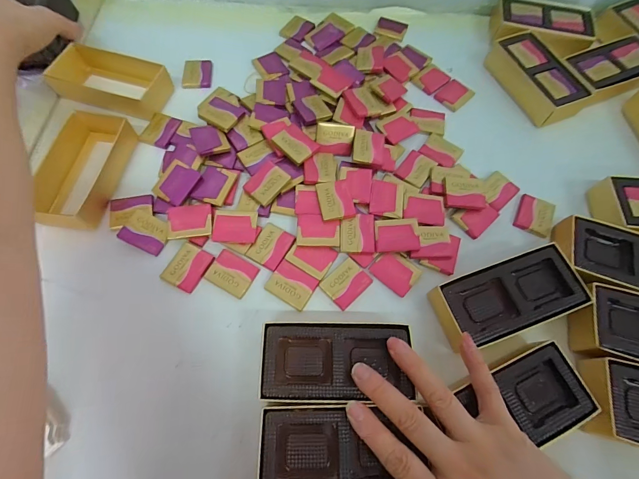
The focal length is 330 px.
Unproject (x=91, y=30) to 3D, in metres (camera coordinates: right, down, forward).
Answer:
(-0.288, -0.265, 0.419)

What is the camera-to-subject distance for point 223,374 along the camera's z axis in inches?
10.56

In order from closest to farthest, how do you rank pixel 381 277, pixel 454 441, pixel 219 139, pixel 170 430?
pixel 454 441, pixel 170 430, pixel 381 277, pixel 219 139

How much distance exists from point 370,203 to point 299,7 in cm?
31.5

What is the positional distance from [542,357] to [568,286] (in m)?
0.064

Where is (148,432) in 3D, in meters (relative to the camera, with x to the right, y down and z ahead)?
(-0.128, 0.144, 0.248)

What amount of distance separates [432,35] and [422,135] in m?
0.172

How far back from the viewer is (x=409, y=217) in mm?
316

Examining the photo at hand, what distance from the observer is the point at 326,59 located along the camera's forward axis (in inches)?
15.88

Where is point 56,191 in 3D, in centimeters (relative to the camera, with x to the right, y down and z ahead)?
(-25.4, -4.6, 31.9)

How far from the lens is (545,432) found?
237 mm

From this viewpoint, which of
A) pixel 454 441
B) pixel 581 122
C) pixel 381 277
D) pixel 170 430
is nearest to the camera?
pixel 454 441

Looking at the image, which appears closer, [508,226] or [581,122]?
[508,226]

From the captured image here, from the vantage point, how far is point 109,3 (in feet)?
1.420

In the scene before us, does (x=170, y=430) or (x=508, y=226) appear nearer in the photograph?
(x=170, y=430)

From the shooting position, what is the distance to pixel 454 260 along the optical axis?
31.1 cm

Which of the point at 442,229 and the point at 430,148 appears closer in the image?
the point at 442,229

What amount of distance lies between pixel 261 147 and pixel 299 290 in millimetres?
156

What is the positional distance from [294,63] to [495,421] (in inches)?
15.70

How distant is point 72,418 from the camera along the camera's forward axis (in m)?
0.249

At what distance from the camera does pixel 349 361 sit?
0.253 metres

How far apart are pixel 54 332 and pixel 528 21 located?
1.991 feet

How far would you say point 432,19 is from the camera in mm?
444
